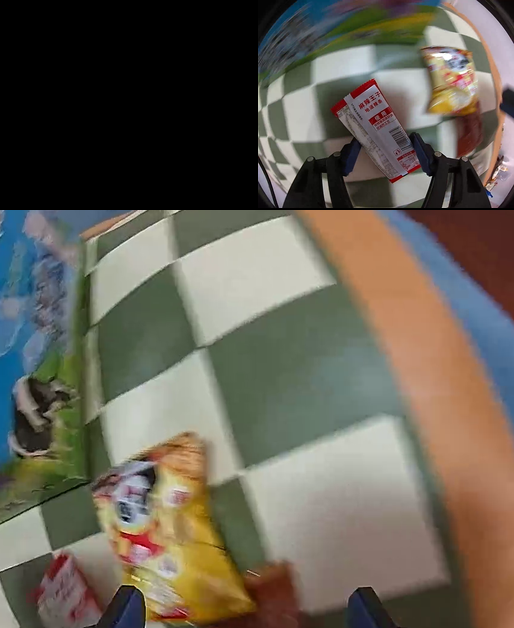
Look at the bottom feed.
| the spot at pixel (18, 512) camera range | 235 mm |
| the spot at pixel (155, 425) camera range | 208 mm |
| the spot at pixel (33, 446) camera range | 183 mm |
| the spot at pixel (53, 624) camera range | 192 mm |
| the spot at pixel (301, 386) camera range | 181 mm |
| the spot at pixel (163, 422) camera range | 207 mm |
